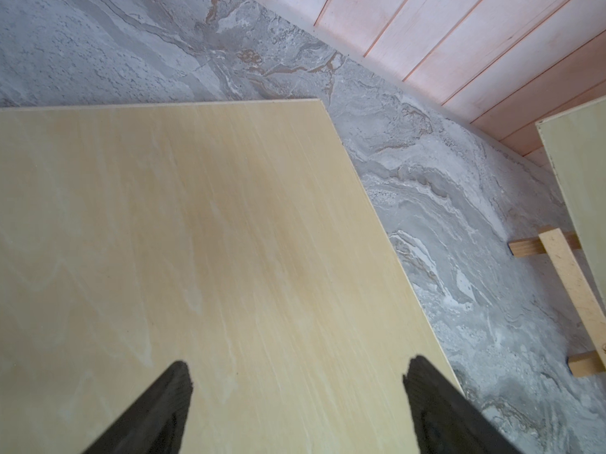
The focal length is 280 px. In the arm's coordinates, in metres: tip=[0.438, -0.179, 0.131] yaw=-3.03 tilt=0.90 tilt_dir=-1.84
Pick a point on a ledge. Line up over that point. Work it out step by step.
Ledge: at (583, 311)
Spot straight below the gripper: (241, 349)
Gap right in the picture ≈ 0.377 m
Gap up in the picture ≈ 0.022 m
Picture right, in the arm's axes = (cos(yaw), sin(yaw)) = (cos(-3.03), sin(-3.03)) = (-0.994, -0.111)
Picture up, in the arm's axes = (-sin(yaw), cos(yaw)) = (0.111, -0.994)
Move = gap right · picture right + gap up · picture up = 0.377 · (-0.994, -0.111) + 0.022 · (0.111, -0.994) = (-0.372, -0.064) m
New position = tip + move = (0.438, -0.179) + (-0.372, -0.064) = (0.066, -0.243) m
Length of the move = √((-0.372)² + (-0.064)²) = 0.377 m
Lined up before moving (within 0.02 m)? 0.377 ≥ 0.02, so no
